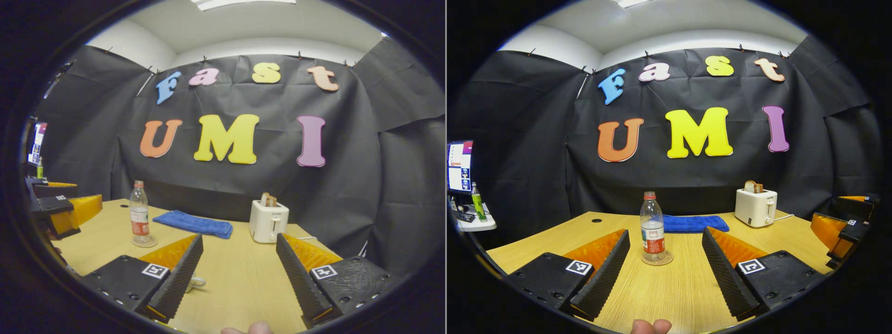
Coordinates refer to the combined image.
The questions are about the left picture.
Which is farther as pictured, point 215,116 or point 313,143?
point 215,116

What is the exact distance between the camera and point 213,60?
94.1cm

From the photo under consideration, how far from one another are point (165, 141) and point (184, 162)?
0.722ft

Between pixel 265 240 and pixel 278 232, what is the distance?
60 mm

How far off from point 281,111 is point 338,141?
14.36 inches

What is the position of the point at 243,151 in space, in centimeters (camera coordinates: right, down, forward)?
(11.0, -8.9, 75.4)

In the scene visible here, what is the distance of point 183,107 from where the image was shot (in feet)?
2.994

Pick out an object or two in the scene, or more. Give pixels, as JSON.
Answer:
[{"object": "teapot", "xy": [196, 282]}]

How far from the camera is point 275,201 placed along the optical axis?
0.562 metres

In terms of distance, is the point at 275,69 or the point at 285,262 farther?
the point at 275,69

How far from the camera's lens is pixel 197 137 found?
2.747 feet

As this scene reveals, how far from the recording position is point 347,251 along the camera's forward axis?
472mm

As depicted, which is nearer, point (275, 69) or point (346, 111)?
point (346, 111)

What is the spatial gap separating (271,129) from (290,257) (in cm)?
72.7

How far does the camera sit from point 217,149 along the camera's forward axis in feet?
2.617

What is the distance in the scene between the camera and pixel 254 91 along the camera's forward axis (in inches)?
31.07

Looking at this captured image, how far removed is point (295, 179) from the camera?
0.661 meters

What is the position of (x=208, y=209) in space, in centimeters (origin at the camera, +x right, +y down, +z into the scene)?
(-8.2, 26.0, 78.2)
